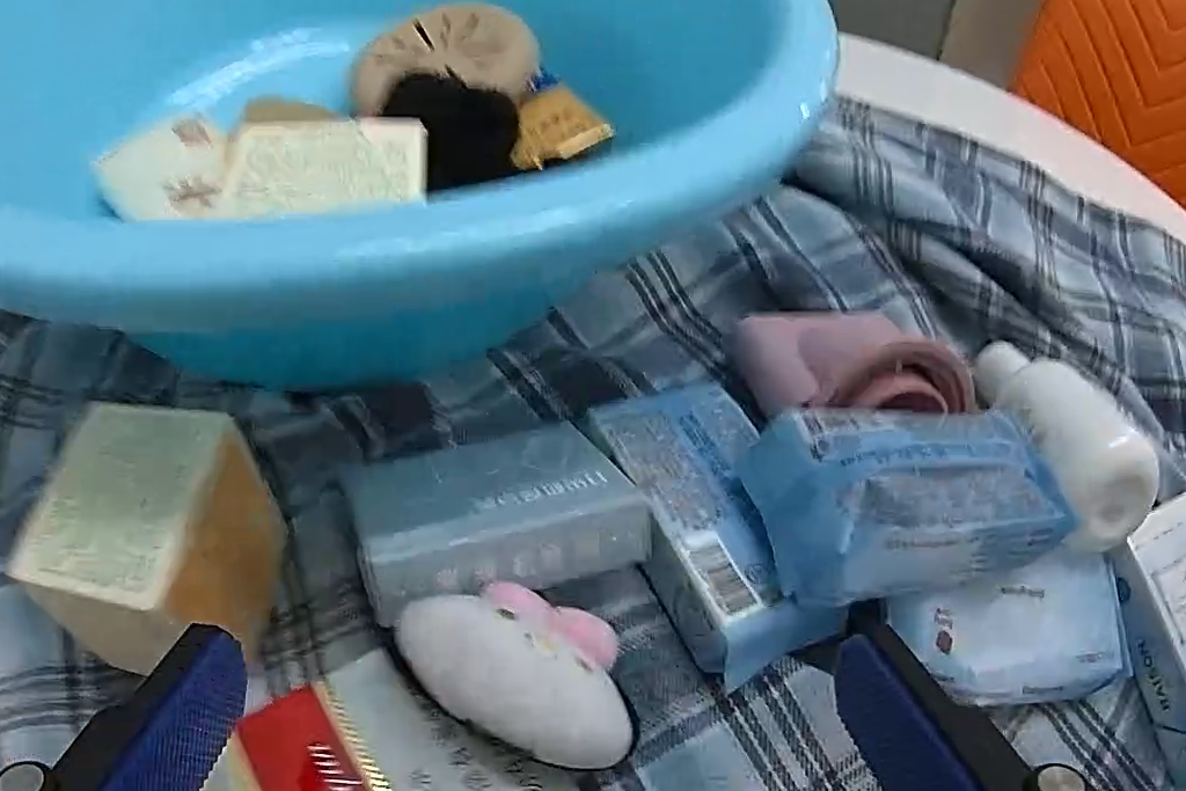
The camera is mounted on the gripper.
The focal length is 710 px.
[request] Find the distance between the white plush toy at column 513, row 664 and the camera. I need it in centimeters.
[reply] Roughly 12.2cm
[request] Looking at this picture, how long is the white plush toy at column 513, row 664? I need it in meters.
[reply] Roughly 0.046m
